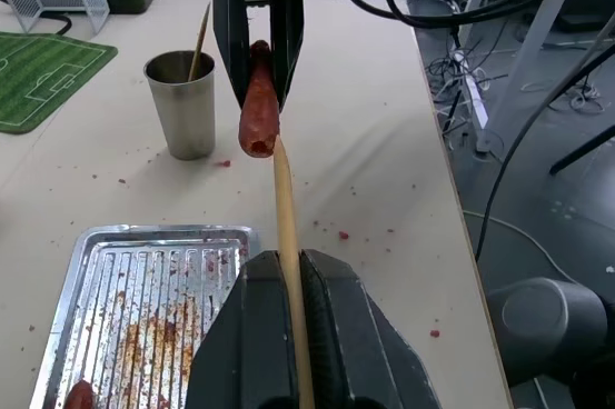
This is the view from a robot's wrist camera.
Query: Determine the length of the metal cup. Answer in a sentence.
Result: It measures roughly 9.5 cm.
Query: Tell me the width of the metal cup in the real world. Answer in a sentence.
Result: It's about 4.9 cm across.
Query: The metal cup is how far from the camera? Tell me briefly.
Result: Depth: 35.8 cm.
